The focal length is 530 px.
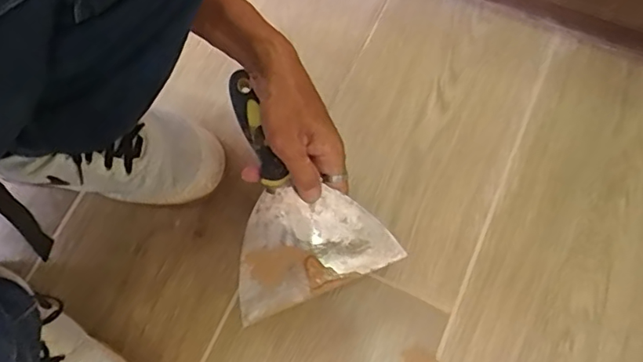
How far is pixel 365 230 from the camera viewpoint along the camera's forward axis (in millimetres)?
442

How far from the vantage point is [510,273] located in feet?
1.72

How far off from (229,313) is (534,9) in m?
0.47

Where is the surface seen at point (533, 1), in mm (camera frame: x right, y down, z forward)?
(237, -200, 587)

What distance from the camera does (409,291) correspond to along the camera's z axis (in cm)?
51.9

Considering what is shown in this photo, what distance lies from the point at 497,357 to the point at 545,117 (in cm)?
26.4

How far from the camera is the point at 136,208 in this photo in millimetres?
546

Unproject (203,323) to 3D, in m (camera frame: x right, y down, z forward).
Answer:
(-0.114, 0.138, 0.505)

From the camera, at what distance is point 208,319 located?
0.51 metres

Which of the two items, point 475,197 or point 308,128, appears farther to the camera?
point 475,197

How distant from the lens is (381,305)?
512 millimetres

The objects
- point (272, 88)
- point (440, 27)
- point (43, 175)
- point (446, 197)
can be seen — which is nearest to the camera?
point (272, 88)

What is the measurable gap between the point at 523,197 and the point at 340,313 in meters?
0.23

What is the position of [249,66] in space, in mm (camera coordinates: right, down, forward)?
(-58, -93, 427)

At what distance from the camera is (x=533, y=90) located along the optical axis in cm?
59.4

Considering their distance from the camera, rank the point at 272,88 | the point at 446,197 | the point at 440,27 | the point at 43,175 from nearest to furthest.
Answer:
the point at 272,88 → the point at 43,175 → the point at 446,197 → the point at 440,27

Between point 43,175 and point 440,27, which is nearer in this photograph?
point 43,175

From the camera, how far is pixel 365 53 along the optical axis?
1.976ft

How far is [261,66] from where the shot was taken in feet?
1.37

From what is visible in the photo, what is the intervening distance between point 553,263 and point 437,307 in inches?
4.94

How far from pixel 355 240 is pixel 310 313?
0.11 meters

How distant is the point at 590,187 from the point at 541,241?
0.283ft
